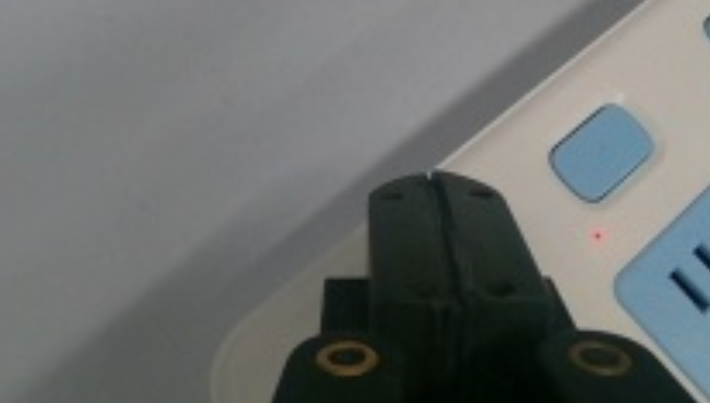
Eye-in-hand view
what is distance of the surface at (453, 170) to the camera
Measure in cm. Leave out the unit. 11.0
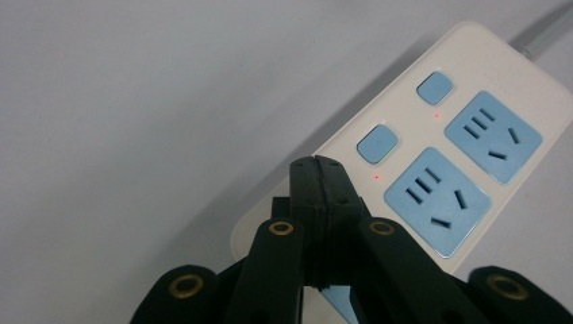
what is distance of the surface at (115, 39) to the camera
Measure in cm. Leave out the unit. 16.8
